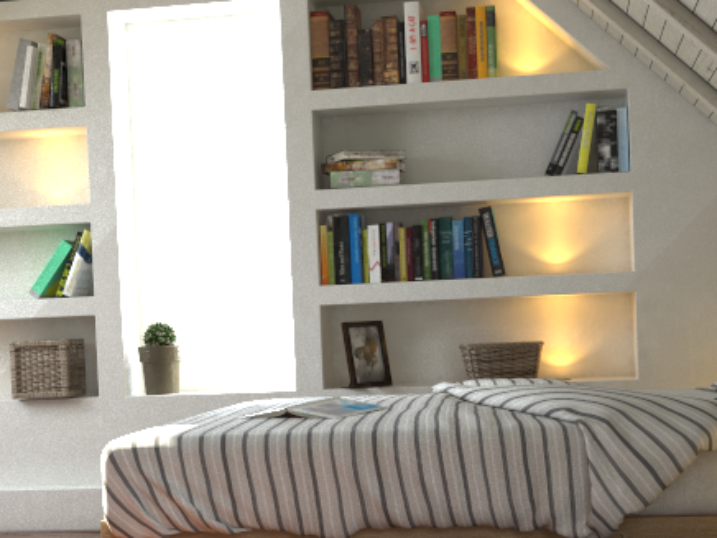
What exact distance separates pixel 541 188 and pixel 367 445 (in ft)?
6.59

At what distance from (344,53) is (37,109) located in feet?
3.62

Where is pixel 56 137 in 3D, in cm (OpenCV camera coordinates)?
(-109, -47, 523)

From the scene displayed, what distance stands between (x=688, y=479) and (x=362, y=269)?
6.98ft

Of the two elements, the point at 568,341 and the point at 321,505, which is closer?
the point at 321,505

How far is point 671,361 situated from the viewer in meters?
4.70

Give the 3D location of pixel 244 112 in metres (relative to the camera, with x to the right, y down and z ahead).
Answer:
(-0.42, -0.56, 5.30)

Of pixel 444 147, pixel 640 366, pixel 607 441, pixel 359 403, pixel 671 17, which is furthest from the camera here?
pixel 444 147

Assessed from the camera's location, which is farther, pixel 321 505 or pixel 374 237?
pixel 374 237

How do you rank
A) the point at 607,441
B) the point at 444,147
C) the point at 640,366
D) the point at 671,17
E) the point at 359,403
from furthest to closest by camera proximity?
the point at 444,147, the point at 640,366, the point at 671,17, the point at 359,403, the point at 607,441

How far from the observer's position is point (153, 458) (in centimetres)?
301

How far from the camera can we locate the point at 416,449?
2937 millimetres

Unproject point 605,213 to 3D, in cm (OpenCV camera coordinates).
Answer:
(83, -18, 495)

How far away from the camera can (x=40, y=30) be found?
5249mm

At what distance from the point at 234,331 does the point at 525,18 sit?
1506 mm

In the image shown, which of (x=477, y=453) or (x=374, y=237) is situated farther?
(x=374, y=237)

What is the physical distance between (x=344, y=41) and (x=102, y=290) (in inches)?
46.5

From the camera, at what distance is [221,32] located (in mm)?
5184

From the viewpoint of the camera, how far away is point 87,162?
197 inches

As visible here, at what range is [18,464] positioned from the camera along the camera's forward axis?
5005 mm

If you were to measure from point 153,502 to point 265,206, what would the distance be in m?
2.39

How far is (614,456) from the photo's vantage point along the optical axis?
2.82m

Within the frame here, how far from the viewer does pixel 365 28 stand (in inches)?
200
